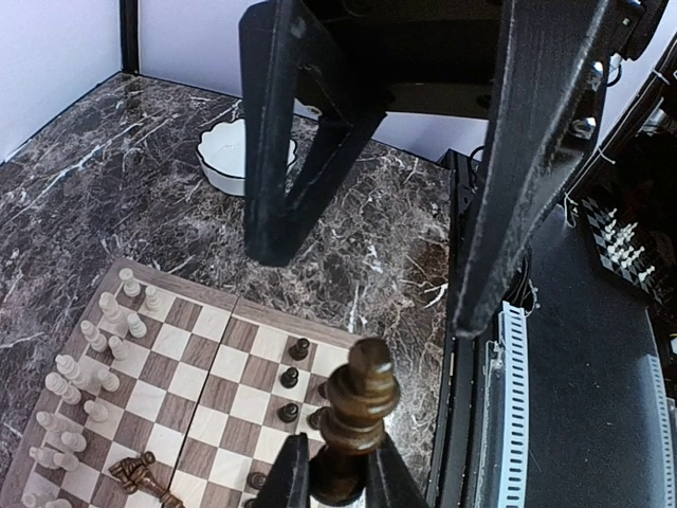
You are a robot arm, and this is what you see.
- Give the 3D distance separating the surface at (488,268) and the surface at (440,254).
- 44.8 centimetres.
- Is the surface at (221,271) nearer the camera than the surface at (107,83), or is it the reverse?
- The surface at (221,271).
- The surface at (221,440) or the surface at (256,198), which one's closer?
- The surface at (256,198).
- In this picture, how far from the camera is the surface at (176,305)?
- 33.2 centimetres.
